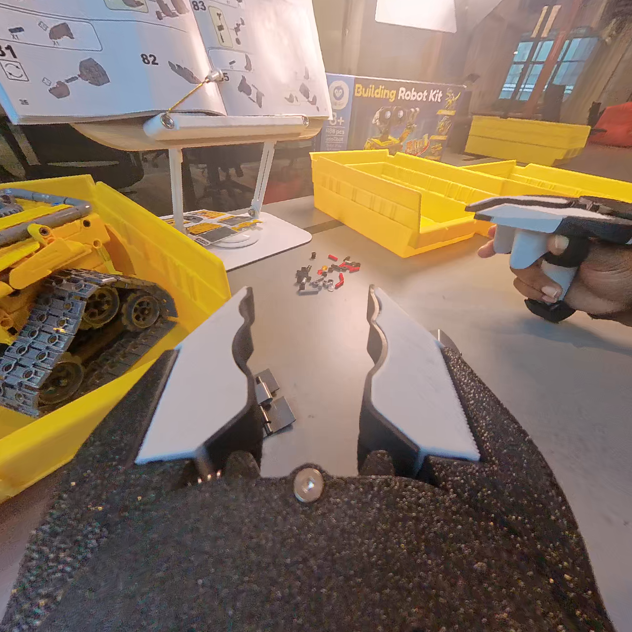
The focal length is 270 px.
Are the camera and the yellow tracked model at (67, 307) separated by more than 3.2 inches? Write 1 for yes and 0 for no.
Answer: 1
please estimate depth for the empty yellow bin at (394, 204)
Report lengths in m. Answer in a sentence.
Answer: Relative to the camera, the empty yellow bin at (394, 204) sits at a depth of 0.394 meters.
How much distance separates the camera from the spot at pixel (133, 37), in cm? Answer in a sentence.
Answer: Seen from the camera, the spot at pixel (133, 37) lies at a depth of 23.0 centimeters.
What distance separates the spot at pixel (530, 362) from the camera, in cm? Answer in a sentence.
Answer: Relative to the camera, the spot at pixel (530, 362) sits at a depth of 26.9 centimeters.
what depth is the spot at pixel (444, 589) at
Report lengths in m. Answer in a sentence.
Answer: The spot at pixel (444, 589) appears at a camera distance of 0.040 meters.
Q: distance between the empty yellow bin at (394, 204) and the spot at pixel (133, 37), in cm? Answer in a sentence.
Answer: The empty yellow bin at (394, 204) and the spot at pixel (133, 37) sit about 32.7 centimeters from each other.
